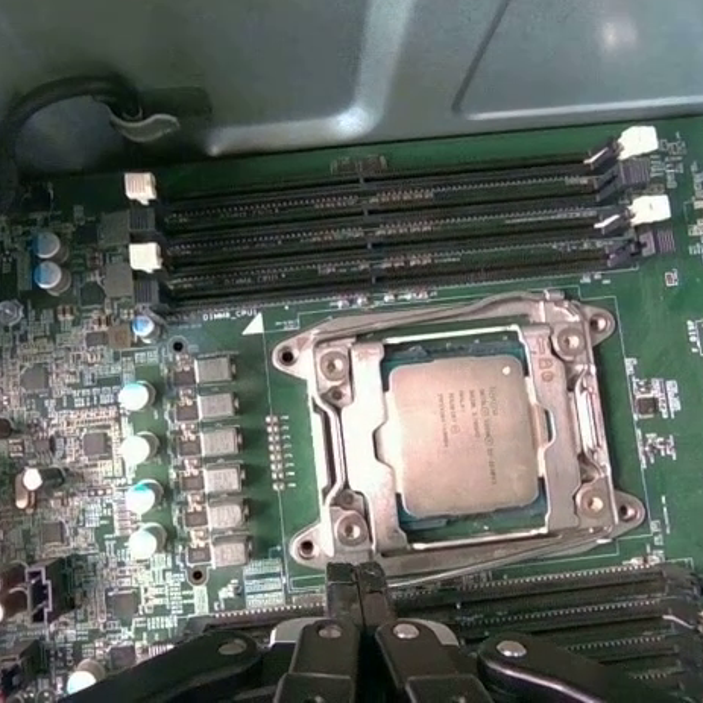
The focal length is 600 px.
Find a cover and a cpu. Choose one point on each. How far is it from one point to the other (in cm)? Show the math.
Cover: pixel (570, 413), depth: about 17.2 cm
Cpu: pixel (460, 430), depth: about 16.9 cm
Gap in the image plane: about 3.3 cm
Depth gap = 17.2 - 16.9 = 0.3 cm
Total distance = sqrt(gap in the image plane^2 + depth gap^2) = sqrt(3.3^2 + 0.3^2) = 3.3 cm
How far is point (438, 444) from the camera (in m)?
0.169
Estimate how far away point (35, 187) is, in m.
0.184
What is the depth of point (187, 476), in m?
0.175
